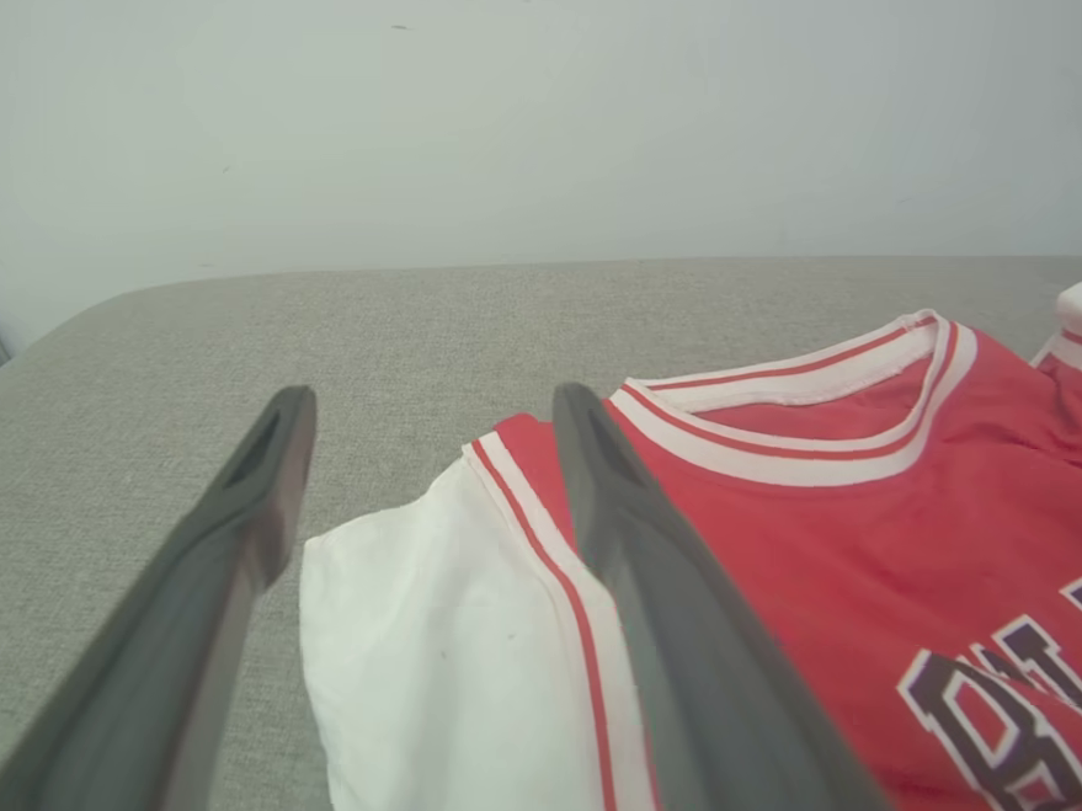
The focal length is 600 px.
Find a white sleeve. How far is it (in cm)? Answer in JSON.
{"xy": [440, 652], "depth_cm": 19.4}
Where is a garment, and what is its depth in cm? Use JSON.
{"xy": [965, 507], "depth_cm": 21.2}
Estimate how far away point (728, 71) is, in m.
0.545
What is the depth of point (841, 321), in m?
0.340
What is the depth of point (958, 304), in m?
0.348
